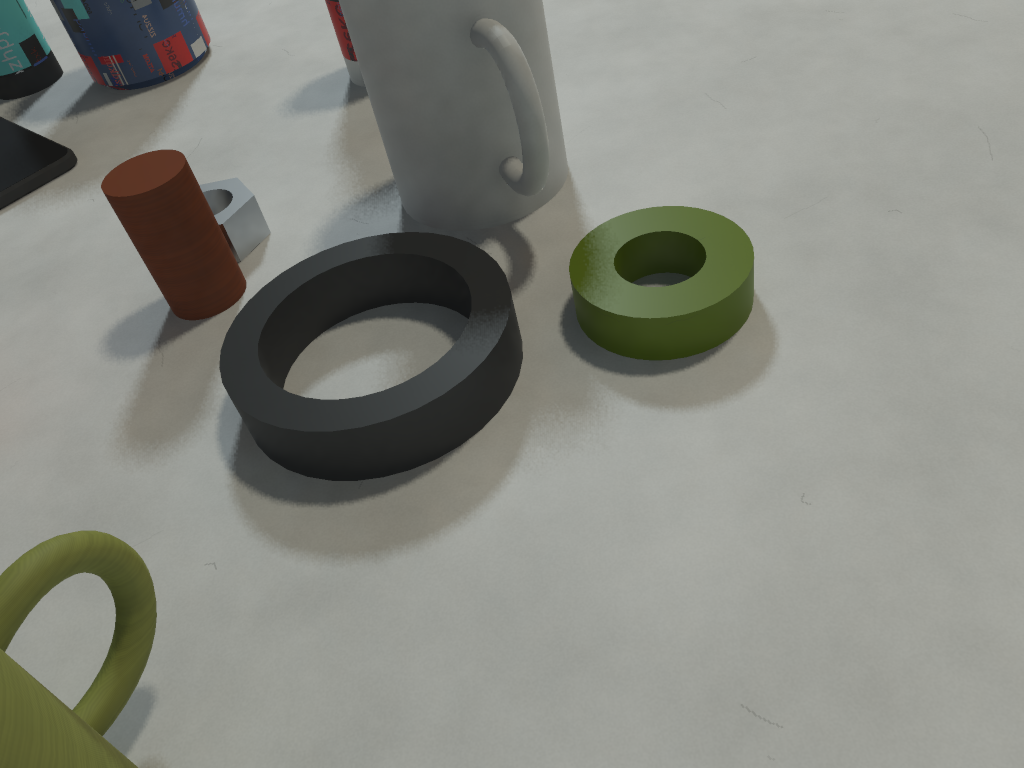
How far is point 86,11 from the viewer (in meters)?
0.517

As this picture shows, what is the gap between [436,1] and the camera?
0.308 meters

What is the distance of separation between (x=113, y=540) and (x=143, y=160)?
0.185 metres

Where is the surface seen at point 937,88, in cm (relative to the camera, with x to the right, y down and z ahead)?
(18.8, -13.0, 38.8)

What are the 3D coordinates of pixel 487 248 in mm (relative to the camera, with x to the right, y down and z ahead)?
(-10, -56, 363)

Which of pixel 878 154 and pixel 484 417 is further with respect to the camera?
pixel 878 154

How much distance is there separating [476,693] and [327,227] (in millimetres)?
241

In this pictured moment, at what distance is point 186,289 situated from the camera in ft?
1.158

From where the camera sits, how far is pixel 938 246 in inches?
12.36

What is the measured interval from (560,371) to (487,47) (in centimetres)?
11.6

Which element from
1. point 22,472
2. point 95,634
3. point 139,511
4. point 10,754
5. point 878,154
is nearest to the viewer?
point 10,754

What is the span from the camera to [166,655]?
24.9cm

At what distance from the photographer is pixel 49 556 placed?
0.196 m

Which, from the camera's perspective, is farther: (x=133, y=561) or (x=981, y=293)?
(x=981, y=293)

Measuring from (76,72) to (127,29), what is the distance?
0.319 feet

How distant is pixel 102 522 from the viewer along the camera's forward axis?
0.291 m

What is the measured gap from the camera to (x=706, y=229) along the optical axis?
0.314 m
